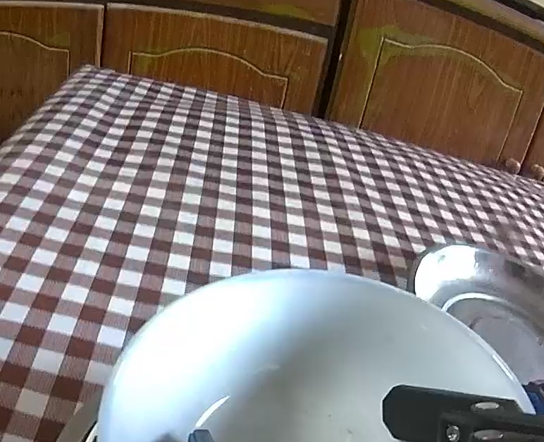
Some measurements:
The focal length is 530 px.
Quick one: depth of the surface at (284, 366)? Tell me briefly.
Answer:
Around 7.1 inches.
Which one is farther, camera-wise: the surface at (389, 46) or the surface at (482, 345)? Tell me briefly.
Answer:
The surface at (389, 46) is the more distant one.
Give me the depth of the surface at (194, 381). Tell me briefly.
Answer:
Maybe 6.3 inches.
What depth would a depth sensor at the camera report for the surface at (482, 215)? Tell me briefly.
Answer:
It's 23.8 inches away.
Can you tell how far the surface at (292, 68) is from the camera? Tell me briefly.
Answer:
33.8 inches from the camera.
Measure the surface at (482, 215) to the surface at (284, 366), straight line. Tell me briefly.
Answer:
Straight line: 19.6 inches.
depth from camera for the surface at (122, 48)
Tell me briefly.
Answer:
32.9 inches from the camera.
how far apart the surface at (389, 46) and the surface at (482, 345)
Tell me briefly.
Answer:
About 29.5 inches.
